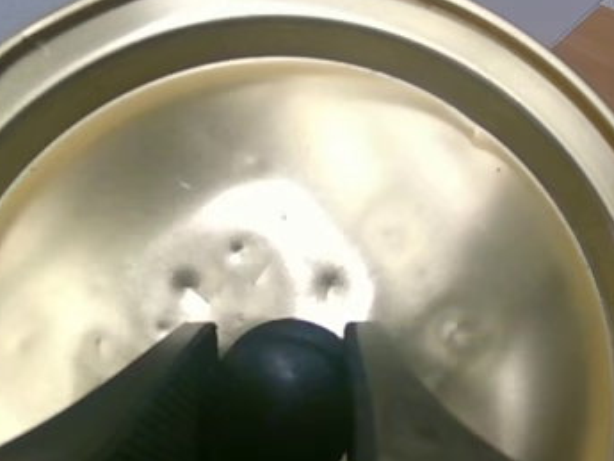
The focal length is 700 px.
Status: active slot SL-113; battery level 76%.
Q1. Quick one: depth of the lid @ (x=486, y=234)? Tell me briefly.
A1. That's 14 cm.

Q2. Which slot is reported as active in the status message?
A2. SL-113

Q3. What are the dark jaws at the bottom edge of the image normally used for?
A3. Gripping and holding objects

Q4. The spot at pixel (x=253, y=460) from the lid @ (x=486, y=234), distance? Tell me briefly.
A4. It comes to 6 cm.

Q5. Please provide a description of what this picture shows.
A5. The picture shows a close view of a shiny, dented, gold-coloured round metal surface with a raised rim, with a rounded black object between two dark gripper fingers at the bottom.

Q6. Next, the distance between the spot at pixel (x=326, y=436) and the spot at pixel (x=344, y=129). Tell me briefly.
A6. It's about 6 cm.

